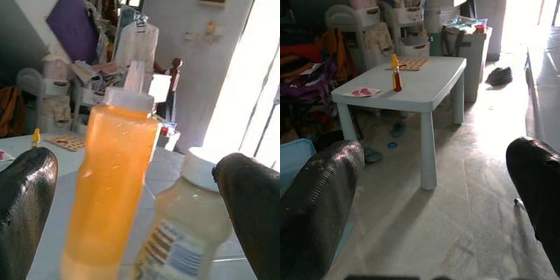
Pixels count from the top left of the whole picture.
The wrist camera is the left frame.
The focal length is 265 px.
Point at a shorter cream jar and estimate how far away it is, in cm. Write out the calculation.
Position in the image: (182, 243)
Edge pixels: (153, 221), (220, 243)
Apparent span = √((220 − 153)² + (243 − 221)²) = 71 px
Physical span ≈ 5.3 cm
Distance from the camera = focal length × physical span / apparent span = 265 × 5.3 / 71 = 19.8 cm
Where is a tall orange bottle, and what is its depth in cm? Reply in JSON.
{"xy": [107, 198], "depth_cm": 20.1}
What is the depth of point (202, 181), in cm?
18.1
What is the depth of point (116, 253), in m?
0.212
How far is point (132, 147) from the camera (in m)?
0.192
